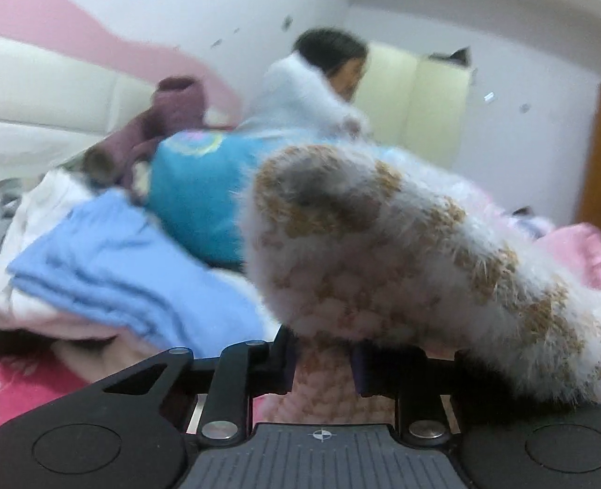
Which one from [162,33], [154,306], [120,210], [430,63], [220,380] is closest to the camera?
[220,380]

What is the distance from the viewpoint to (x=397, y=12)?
214.3cm

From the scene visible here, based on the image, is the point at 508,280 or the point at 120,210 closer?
the point at 508,280

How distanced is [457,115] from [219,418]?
2.16m

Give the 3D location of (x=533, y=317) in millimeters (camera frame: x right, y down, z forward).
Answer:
(48, 15, 60)

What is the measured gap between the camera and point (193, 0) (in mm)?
1022

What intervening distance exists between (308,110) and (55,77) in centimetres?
66.6

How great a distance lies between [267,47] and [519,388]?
1.83 meters

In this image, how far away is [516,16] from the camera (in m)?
1.81

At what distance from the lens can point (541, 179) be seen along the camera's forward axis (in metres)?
1.92

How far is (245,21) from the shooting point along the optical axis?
134.9 centimetres

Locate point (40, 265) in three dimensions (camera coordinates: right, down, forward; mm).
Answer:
(-242, 19, 260)

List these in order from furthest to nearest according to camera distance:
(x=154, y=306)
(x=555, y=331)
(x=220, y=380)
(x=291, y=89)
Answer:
(x=291, y=89), (x=154, y=306), (x=220, y=380), (x=555, y=331)

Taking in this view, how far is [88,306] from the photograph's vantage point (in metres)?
0.25

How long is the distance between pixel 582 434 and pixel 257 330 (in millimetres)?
359

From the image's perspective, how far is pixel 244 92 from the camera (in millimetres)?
1527

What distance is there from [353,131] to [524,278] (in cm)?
85.9

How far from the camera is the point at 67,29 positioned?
2.047 feet

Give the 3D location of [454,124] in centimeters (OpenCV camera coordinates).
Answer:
(90.1, -71.3, 185.9)

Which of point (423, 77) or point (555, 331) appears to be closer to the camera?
point (555, 331)

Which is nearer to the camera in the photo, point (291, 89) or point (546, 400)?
point (546, 400)

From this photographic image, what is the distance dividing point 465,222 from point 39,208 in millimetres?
450

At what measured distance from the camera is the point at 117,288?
0.912ft
